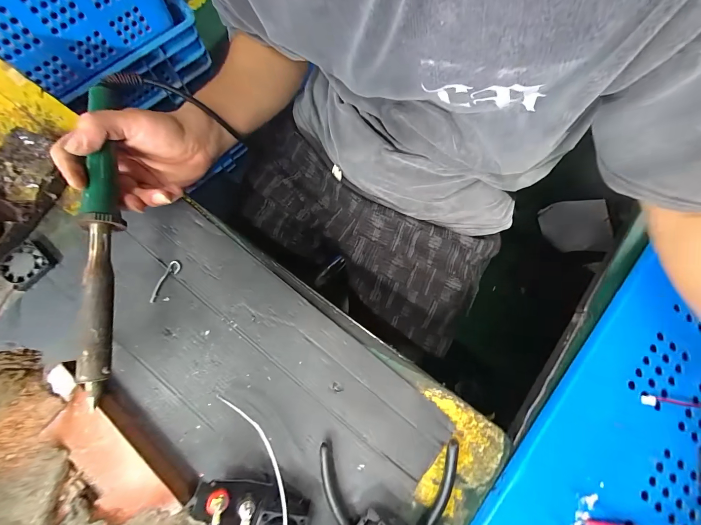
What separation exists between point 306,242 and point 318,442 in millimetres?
278

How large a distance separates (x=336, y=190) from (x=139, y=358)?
0.977 ft

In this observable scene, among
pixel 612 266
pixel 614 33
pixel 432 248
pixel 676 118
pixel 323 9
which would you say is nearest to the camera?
pixel 614 33

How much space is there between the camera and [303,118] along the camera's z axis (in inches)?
17.30

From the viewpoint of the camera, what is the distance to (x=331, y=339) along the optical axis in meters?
0.297

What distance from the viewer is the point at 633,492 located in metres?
0.268

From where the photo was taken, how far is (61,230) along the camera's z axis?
1.043 ft

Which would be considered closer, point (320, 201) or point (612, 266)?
point (612, 266)

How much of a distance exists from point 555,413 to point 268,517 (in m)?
0.271

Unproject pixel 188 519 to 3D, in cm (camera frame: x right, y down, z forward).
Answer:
(-12.1, 19.1, 22.0)

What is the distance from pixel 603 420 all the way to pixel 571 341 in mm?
74

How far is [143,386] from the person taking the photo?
28.0 centimetres

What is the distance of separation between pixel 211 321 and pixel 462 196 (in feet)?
1.122

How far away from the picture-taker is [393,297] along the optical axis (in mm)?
442

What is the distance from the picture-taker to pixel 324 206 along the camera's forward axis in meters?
0.436

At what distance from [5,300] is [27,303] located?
0.023 meters

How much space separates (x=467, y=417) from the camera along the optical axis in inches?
11.31

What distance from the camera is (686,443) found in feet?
0.919

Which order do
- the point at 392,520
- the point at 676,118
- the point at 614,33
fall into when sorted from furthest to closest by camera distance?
the point at 392,520, the point at 676,118, the point at 614,33

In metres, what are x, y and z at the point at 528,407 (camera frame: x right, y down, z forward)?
(0.181, 0.148, 0.301)

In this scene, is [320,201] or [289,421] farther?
[320,201]

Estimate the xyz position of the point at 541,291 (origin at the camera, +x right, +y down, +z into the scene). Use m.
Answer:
(0.717, 0.110, 1.108)

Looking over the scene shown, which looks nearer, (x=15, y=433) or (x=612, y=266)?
(x=15, y=433)
